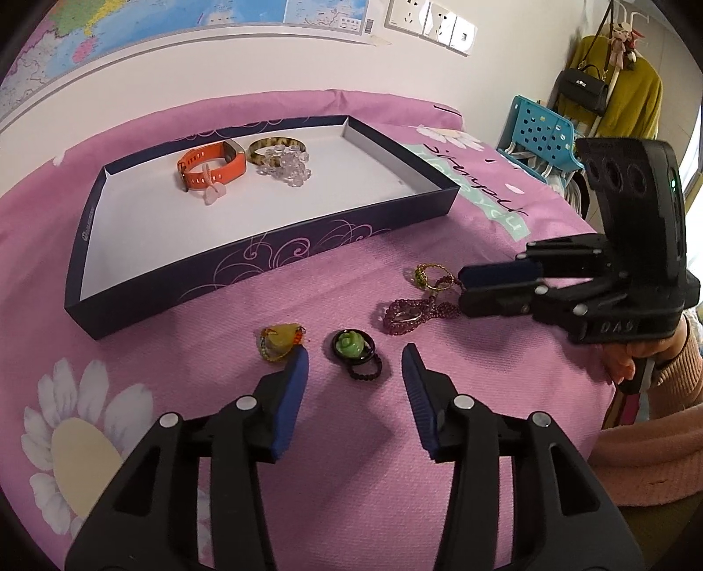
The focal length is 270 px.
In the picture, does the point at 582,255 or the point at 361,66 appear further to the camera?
the point at 361,66

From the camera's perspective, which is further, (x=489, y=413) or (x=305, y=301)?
(x=305, y=301)

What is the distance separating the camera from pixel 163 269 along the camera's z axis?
103 mm

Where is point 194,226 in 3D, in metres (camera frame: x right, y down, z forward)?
(-0.111, -0.041, 0.162)

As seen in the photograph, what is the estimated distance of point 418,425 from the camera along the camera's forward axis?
82mm

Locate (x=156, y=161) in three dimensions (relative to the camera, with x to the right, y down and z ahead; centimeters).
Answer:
(-19.0, -11.9, 19.0)

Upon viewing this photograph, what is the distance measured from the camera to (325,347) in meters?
0.128

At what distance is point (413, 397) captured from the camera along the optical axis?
0.311 ft

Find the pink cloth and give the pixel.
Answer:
[351, 454]

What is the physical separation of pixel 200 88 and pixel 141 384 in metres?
0.351

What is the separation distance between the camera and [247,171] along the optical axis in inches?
8.39

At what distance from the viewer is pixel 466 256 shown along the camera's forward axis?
19.3 centimetres

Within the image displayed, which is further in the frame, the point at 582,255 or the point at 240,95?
the point at 240,95

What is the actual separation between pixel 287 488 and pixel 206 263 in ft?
0.355

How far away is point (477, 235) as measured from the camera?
216 millimetres

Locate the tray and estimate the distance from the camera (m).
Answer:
(273, 259), 0.147 m

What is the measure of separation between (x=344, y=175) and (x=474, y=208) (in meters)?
0.132

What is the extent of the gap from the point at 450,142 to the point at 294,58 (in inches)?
11.01

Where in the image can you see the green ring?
[349, 345]

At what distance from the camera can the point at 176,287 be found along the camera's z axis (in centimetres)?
11.6
